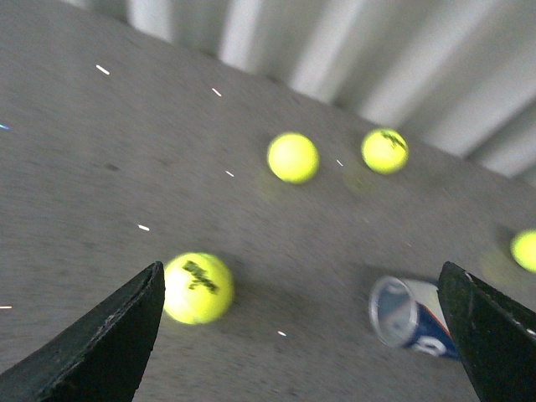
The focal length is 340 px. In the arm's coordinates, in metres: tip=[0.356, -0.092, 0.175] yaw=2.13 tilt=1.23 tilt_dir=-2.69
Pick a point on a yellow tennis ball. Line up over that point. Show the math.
Yellow tennis ball: at (293, 155)
Where the gripper would land: below the image
Offset right in the image ~ 0.092 m
Offset up in the image ~ 0.298 m
Image right, in the arm's axes = (cos(yaw), sin(yaw)) = (cos(2.13), sin(2.13)) = (-0.531, 0.848)
Image up, in the arm's axes = (-sin(yaw), cos(yaw)) = (-0.848, -0.531)
Move = offset right * image right + offset up * image up = 0.092 * (-0.531, 0.848) + 0.298 * (-0.848, -0.531) = (-0.302, -0.080) m
New position = tip + move = (0.356, -0.092) + (-0.302, -0.080) = (0.054, -0.172) m
Length of the move = sqrt((-0.302)**2 + (-0.080)**2) = 0.312 m
Lined up to begin with (within 0.02 m)? 0.312 >= 0.02, so no
